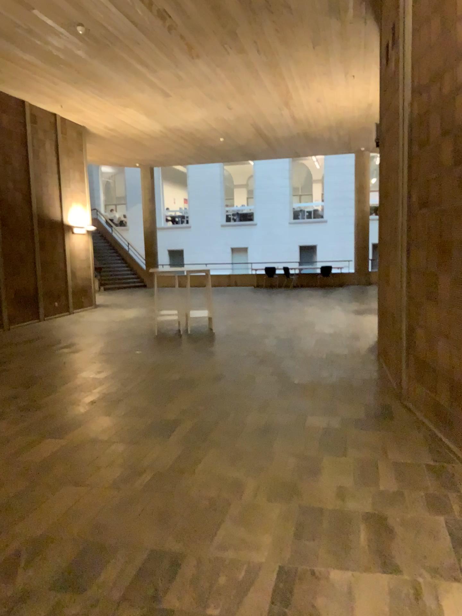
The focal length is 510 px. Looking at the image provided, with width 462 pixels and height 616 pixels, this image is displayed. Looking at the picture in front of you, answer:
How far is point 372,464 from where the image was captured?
364 centimetres

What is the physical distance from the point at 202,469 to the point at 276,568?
3.92 feet

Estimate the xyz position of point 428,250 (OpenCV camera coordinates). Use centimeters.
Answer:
(161, -46, 422)

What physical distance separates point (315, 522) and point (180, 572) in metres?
0.83

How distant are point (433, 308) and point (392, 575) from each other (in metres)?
2.28

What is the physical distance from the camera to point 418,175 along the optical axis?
13.9 feet

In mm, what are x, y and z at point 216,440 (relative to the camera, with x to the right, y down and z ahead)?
(-124, 1082, 4152)

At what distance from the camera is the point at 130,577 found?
8.09 feet

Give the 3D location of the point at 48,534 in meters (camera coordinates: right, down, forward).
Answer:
(-1.03, 1.27, 2.88)

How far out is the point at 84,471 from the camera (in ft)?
12.0

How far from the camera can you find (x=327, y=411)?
4.80 m

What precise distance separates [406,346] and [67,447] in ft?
10.2

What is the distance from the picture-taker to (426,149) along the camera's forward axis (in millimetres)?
4098

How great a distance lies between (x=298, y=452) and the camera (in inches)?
153

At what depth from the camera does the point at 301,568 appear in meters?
2.51

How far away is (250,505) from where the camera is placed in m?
3.11

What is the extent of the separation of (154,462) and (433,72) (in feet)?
11.7
